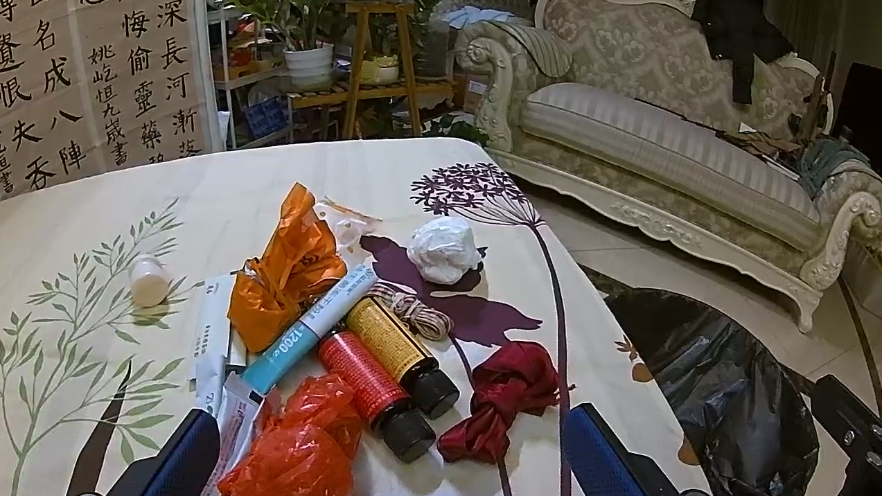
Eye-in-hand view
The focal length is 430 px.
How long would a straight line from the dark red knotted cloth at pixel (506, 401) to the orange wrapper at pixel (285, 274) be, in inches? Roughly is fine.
5 in
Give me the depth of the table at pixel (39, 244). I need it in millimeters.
314 mm
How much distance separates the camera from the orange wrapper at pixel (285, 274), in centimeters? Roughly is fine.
22 cm
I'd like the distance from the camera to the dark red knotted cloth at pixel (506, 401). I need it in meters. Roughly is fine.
0.18 m
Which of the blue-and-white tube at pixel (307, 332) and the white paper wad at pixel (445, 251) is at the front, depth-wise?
the blue-and-white tube
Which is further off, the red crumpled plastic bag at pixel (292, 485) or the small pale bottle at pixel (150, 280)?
the small pale bottle
